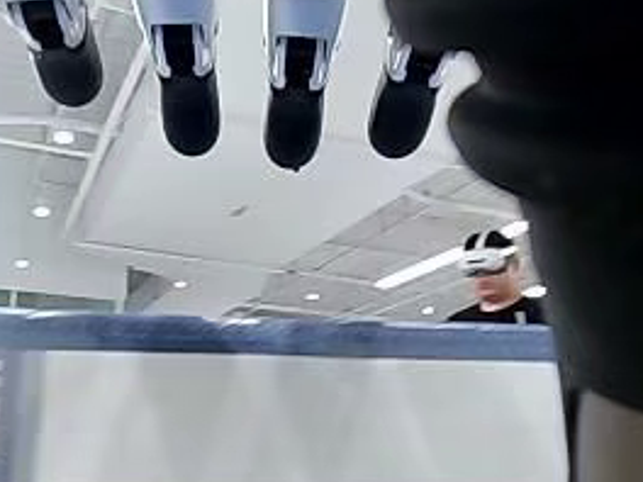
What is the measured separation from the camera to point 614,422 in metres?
0.078

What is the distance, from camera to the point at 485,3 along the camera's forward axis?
0.203 ft

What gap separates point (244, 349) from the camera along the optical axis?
110 mm

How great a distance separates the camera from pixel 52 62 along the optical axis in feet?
0.584

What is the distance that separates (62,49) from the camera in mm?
174

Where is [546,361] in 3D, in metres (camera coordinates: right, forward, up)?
(0.033, 0.117, -0.018)

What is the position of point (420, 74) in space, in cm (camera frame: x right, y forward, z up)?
(2.1, 17.4, 3.6)

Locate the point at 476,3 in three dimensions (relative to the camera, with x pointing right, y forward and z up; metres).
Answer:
(0.012, 0.062, 0.018)

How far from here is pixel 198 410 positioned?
10.4 cm

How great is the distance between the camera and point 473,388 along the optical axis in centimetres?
11.6

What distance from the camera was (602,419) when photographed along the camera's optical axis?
0.263 feet

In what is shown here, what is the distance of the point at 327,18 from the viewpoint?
0.567ft
